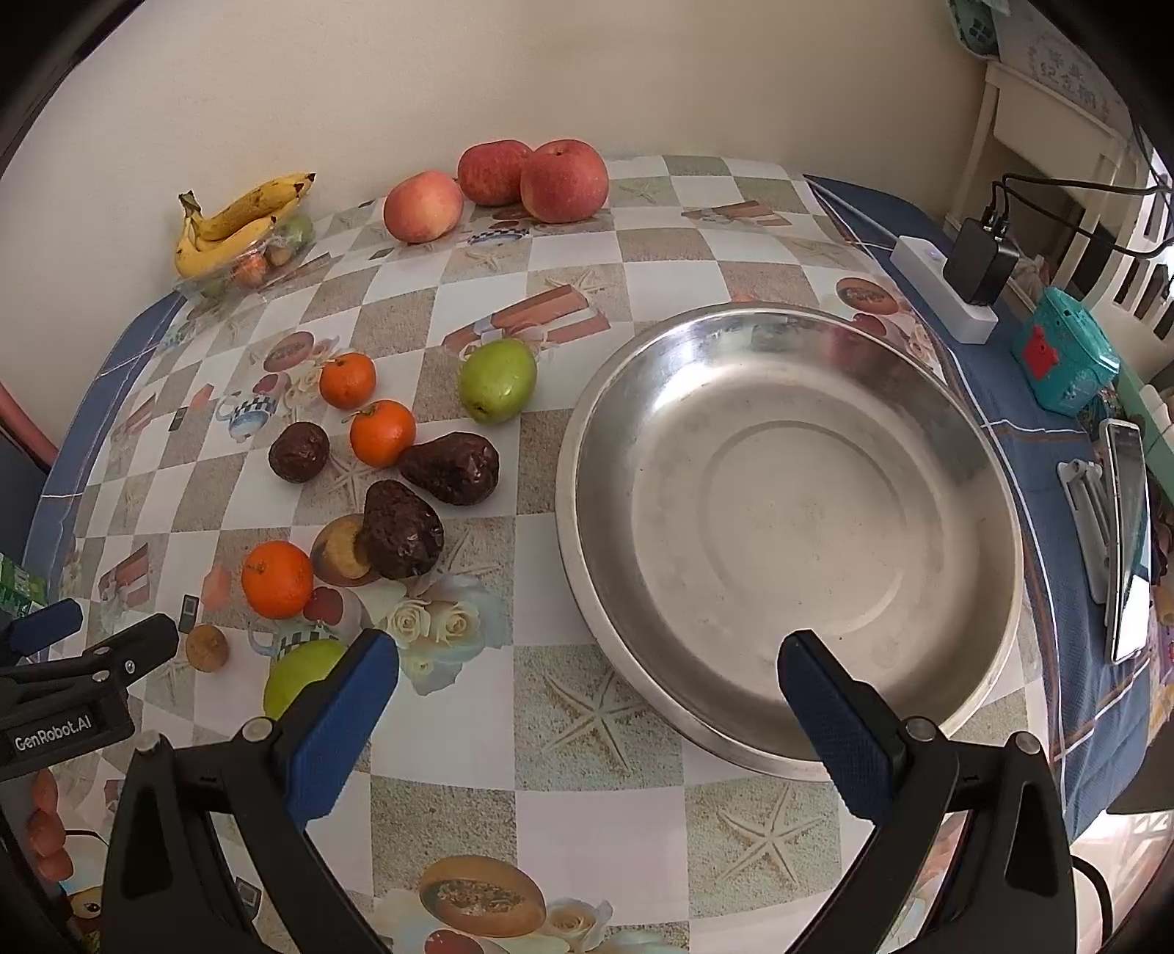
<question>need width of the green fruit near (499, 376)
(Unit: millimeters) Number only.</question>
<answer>42</answer>
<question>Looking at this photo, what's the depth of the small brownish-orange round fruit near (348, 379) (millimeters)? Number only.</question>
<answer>224</answer>
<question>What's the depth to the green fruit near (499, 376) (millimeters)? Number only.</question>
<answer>202</answer>
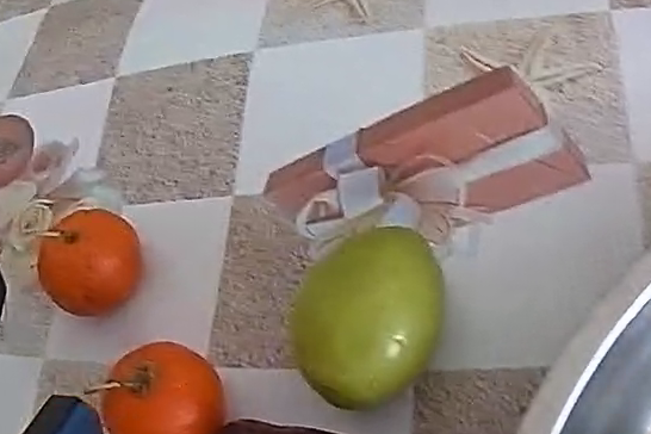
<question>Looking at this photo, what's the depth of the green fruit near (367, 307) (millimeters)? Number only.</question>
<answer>174</answer>
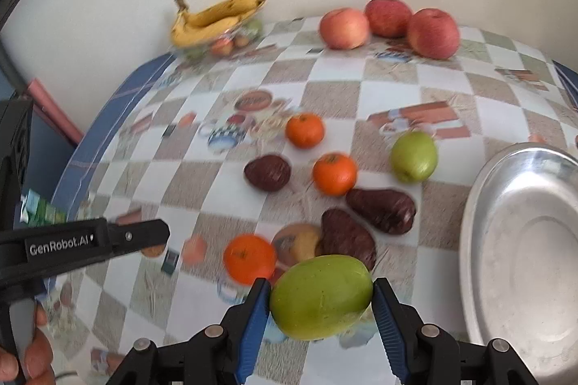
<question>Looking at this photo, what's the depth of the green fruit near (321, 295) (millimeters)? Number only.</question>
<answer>97</answer>
